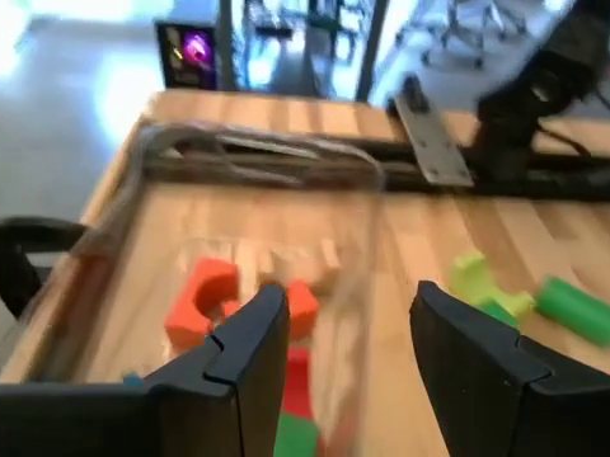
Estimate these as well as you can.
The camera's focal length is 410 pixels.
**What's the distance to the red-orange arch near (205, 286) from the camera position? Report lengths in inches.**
11.1 inches

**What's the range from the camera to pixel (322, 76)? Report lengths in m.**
2.349 metres

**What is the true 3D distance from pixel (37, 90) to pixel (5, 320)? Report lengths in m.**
1.395 metres

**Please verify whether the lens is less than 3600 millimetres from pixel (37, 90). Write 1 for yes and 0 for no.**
1

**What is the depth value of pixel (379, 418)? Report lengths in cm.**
26.2 centimetres

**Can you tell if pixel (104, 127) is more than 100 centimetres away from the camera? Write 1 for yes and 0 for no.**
1

